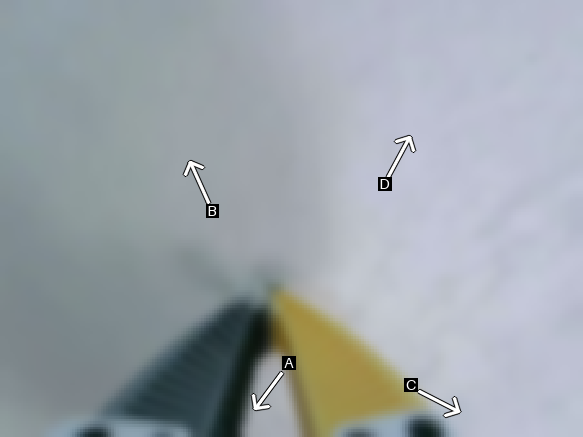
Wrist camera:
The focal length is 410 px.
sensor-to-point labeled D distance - 124 millimeters.
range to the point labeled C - 132 millimeters.
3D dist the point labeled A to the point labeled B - 80 millimeters.
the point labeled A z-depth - 131 millimeters.
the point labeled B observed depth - 124 millimeters.
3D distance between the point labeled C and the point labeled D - 88 millimeters.
